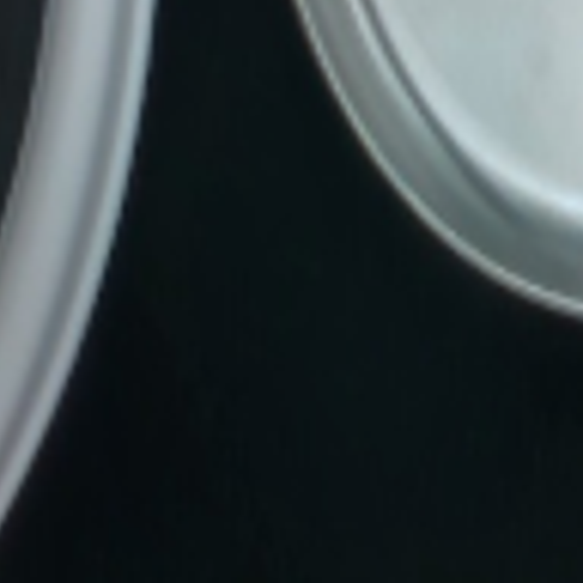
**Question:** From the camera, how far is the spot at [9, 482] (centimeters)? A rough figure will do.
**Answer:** Approx. 32 centimeters

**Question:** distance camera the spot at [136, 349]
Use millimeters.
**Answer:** Approx. 325 millimeters

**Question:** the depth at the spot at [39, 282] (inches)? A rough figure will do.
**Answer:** Approx. 12 inches

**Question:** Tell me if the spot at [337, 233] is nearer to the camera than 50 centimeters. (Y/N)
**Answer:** Y

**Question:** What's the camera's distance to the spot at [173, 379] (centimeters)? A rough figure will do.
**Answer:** Approx. 32 centimeters

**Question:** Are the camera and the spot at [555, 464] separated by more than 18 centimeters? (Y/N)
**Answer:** Y

